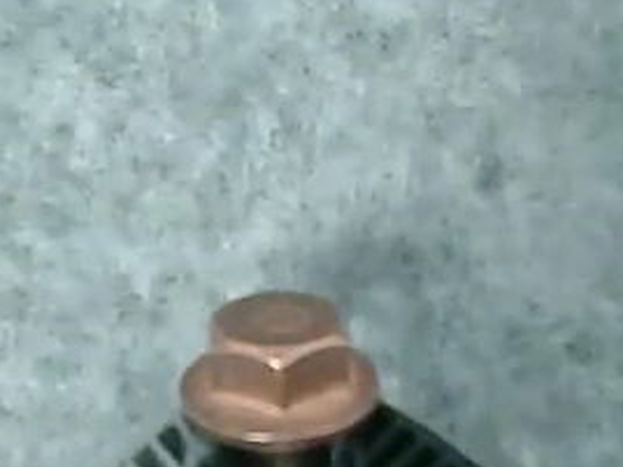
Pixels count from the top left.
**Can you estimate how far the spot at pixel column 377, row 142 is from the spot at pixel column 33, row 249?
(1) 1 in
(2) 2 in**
(2)

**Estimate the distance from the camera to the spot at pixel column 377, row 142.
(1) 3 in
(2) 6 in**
(2)

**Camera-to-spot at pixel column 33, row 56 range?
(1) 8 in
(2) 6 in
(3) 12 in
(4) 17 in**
(2)

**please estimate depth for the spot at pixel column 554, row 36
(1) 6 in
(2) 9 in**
(1)

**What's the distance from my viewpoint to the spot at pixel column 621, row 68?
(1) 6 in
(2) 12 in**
(1)

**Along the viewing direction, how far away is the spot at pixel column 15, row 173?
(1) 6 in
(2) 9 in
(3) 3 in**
(1)

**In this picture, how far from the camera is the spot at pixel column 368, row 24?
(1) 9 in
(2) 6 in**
(2)

